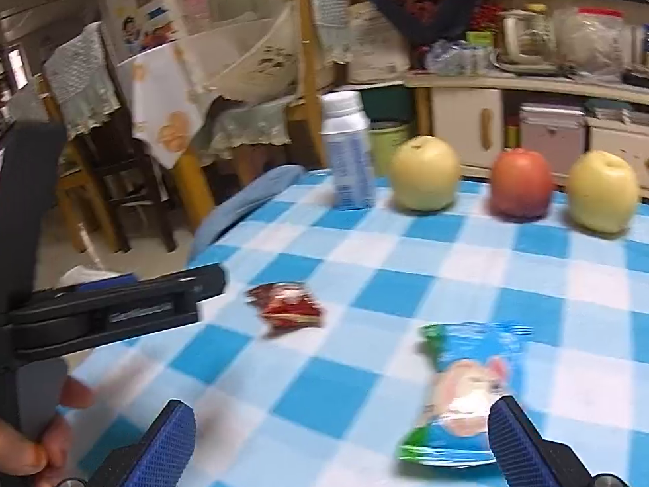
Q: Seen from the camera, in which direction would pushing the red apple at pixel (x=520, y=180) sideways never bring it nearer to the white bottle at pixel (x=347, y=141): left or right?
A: Right
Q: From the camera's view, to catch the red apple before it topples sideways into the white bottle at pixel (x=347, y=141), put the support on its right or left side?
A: Left
